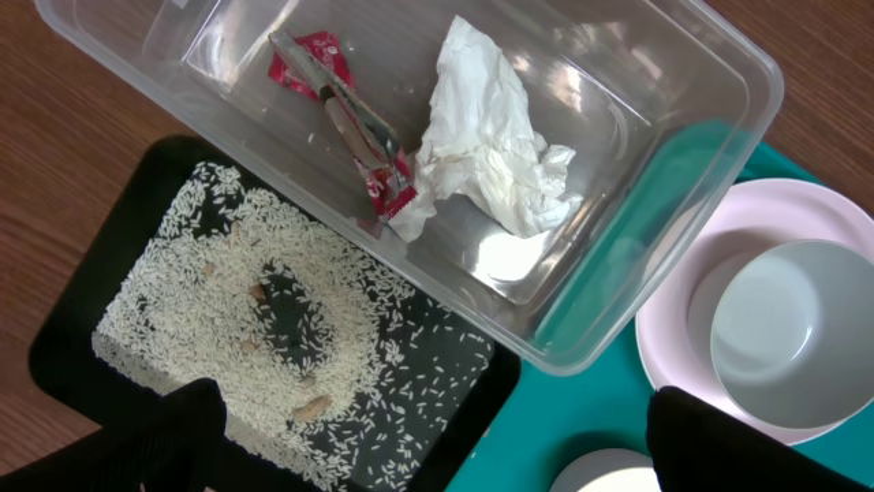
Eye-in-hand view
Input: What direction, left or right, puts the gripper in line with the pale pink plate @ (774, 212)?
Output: right
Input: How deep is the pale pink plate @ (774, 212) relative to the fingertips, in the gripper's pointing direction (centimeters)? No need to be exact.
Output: ~22 cm
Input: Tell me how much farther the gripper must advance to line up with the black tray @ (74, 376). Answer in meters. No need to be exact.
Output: ~0.17 m
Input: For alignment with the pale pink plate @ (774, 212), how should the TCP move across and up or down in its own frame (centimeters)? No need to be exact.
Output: right by 24 cm, down by 4 cm
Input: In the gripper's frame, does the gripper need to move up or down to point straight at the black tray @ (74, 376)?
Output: down
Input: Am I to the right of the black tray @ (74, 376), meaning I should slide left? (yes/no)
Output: yes
